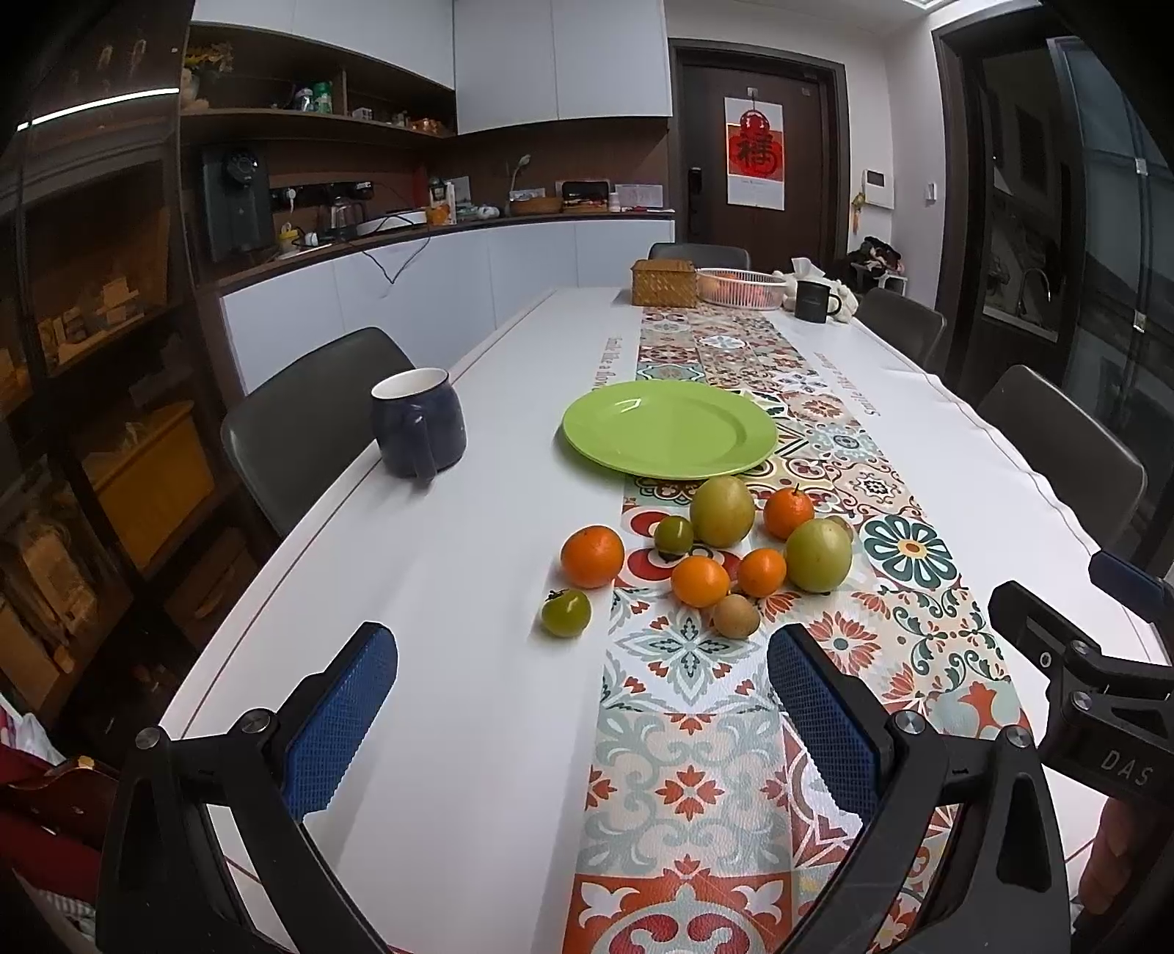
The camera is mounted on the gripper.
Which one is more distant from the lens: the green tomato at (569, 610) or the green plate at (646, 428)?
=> The green plate
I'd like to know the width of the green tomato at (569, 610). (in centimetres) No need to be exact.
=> Approx. 3 cm
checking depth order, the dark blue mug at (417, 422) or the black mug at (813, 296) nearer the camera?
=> The dark blue mug
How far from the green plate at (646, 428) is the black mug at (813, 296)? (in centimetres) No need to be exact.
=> Approx. 78 cm
